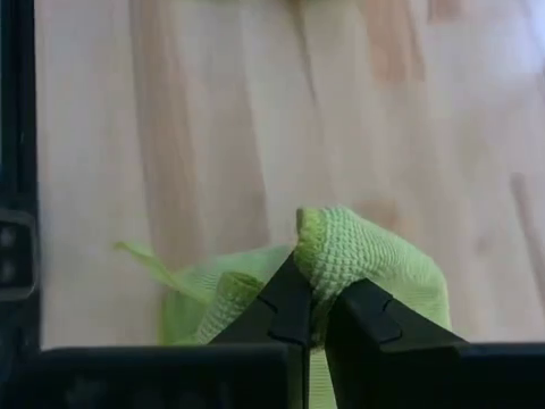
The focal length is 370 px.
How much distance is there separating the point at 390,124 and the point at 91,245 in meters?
0.215

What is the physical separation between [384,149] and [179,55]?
0.518 feet

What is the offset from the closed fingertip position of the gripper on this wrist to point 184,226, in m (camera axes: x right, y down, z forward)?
(-0.071, -0.005, 0.130)

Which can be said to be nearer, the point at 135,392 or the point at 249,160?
the point at 135,392

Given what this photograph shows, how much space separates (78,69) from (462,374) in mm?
286

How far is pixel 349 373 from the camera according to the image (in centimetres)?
7.4

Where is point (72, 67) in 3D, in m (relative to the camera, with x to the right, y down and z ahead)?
(-0.135, -0.093, 0.254)

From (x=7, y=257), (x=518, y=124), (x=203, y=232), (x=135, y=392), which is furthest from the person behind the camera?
(x=518, y=124)

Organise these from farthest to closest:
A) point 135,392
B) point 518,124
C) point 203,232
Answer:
point 518,124 > point 203,232 > point 135,392

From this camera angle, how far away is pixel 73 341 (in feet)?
0.724

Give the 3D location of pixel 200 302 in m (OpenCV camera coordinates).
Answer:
(-0.042, 0.057, 0.216)

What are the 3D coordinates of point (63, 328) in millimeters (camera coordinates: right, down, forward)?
(-124, 73, 222)

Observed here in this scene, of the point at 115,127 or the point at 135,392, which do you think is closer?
the point at 135,392

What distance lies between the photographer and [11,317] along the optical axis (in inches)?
8.63

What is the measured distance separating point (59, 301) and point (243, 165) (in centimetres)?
13.9

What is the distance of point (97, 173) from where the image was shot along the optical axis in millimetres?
241

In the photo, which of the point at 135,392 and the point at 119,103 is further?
the point at 119,103

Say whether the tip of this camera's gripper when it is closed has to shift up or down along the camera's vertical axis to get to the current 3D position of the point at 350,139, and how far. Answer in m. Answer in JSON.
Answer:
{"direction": "up", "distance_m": 0.065}

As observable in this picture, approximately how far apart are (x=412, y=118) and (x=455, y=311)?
0.137 meters

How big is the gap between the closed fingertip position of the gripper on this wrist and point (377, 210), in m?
0.152

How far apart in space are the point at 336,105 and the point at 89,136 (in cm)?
16.8

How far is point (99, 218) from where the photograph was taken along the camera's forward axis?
236 millimetres

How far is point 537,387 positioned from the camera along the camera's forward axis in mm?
34

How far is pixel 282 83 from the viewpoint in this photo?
262mm

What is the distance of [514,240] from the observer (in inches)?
9.87

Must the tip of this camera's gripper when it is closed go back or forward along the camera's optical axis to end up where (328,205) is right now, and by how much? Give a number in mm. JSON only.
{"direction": "forward", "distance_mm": 137}

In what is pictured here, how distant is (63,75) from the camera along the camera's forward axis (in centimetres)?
25.2
